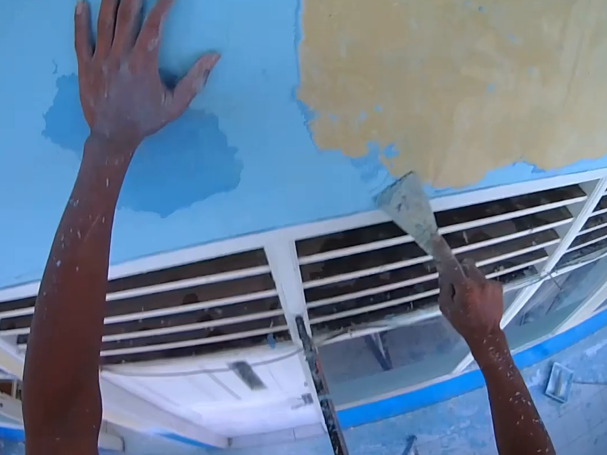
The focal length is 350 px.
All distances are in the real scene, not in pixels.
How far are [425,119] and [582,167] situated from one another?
455mm

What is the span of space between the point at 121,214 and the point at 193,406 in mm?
1642

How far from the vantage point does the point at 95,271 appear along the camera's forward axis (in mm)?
261

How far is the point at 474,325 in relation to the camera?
1.402 feet

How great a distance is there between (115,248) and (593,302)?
2.36 meters

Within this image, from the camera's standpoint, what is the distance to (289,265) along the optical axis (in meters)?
0.60

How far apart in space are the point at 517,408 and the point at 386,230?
0.38 m

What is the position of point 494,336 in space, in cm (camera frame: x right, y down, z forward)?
(27.1, 15.3, 42.5)

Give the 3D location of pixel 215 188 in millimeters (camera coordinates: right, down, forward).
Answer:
(-111, -50, 429)

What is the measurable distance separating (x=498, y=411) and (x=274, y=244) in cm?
42.2

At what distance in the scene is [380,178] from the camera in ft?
1.53

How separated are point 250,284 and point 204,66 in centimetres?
47.0

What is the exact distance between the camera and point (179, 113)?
30.9cm

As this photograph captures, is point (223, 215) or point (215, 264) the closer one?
point (223, 215)

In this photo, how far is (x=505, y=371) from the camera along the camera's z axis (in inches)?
15.32

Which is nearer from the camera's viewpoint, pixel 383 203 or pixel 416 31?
pixel 416 31

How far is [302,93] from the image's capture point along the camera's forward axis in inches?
13.89

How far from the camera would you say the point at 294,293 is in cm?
66.8

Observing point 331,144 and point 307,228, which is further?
point 307,228

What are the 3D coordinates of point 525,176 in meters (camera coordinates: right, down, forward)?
(0.394, -0.095, 0.529)

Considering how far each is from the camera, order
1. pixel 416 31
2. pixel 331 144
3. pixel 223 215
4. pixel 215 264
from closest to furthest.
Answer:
pixel 416 31 → pixel 331 144 → pixel 223 215 → pixel 215 264

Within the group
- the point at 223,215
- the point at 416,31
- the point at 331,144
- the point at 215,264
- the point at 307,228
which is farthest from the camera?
the point at 215,264

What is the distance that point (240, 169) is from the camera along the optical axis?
1.362ft
